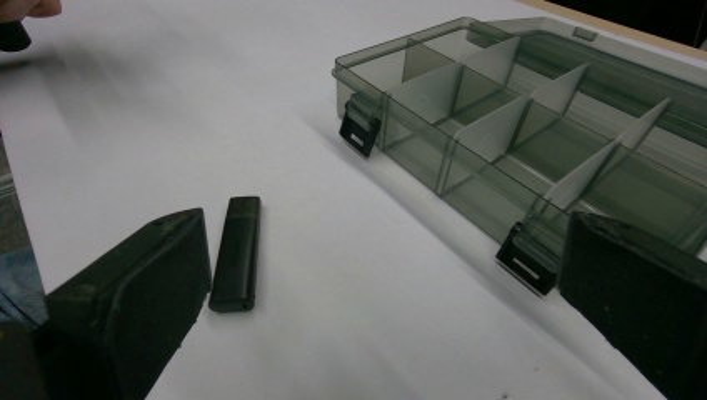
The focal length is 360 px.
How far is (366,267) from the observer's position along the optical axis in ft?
0.558

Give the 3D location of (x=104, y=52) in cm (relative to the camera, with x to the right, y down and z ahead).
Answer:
(-21.4, -12.7, 31.0)

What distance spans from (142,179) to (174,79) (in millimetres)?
115

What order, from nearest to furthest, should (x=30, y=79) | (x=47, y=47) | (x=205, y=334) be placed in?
(x=205, y=334) < (x=30, y=79) < (x=47, y=47)

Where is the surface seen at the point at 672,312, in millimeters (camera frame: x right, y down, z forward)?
(55, 19, 62)

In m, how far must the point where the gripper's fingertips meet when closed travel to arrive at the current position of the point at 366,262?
0.064

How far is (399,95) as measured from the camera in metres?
0.205

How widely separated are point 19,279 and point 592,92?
0.415 meters

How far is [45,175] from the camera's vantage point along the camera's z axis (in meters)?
0.205

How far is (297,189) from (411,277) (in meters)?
0.080

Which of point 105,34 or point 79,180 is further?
point 105,34

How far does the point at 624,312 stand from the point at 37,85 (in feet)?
1.212

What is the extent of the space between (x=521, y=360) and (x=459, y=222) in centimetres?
7.1

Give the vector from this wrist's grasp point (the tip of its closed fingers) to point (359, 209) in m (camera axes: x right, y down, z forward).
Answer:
(-0.005, -0.001, 0.083)

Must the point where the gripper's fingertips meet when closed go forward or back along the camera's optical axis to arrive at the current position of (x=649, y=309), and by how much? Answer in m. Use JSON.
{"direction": "back", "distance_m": 0.047}

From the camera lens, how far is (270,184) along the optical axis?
206 millimetres

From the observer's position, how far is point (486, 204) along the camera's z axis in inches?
6.79

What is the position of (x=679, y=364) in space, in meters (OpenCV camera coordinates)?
(0.056, 0.028, 0.062)

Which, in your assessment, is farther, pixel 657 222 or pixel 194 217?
pixel 657 222

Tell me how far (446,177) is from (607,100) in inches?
5.09

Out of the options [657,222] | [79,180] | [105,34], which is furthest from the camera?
[105,34]

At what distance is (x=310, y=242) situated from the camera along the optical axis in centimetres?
17.9

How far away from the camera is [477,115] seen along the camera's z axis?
0.232 m

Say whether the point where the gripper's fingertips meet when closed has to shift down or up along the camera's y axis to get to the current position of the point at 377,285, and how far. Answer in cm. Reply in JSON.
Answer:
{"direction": "down", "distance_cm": 3.2}

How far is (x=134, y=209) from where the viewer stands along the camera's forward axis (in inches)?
7.50

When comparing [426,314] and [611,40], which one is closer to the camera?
[426,314]

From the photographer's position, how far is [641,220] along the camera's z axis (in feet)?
0.597
